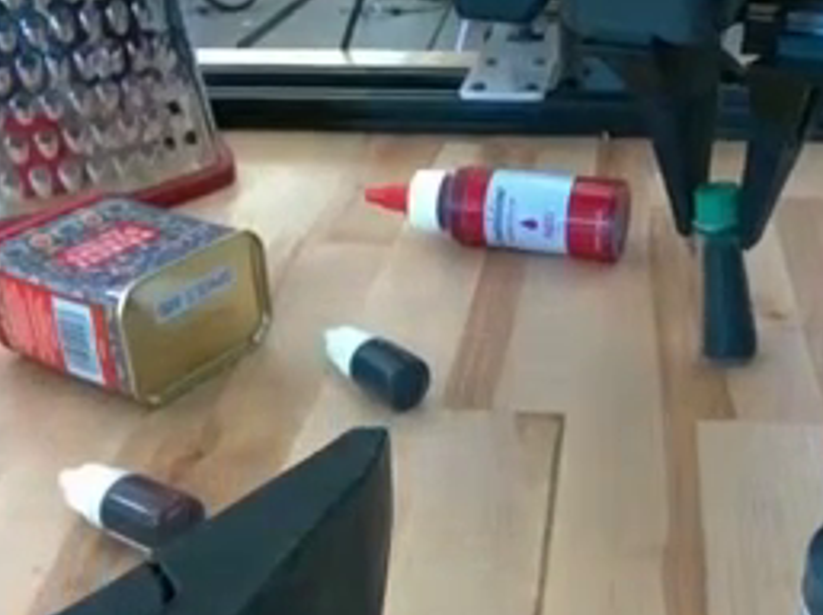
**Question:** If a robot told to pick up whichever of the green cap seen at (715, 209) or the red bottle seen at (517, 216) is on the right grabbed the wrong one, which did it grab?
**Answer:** the red bottle

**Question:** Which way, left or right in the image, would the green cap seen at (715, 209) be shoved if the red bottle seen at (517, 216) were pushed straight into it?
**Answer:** right

